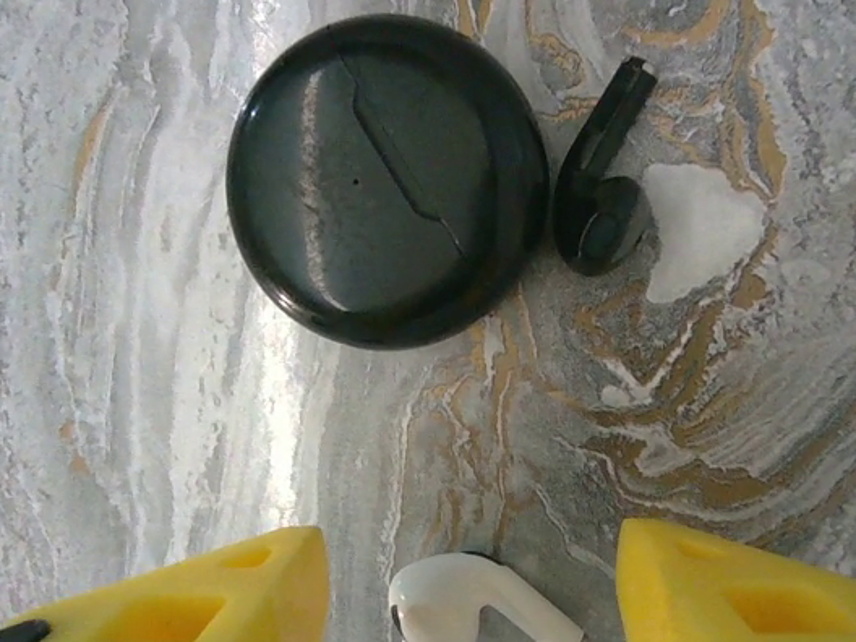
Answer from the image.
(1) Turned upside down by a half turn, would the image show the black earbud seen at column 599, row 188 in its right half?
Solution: no
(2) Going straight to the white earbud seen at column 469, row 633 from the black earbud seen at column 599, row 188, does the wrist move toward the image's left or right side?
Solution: left
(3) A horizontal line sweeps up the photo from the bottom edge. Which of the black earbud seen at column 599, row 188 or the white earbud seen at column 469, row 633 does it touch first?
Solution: the white earbud
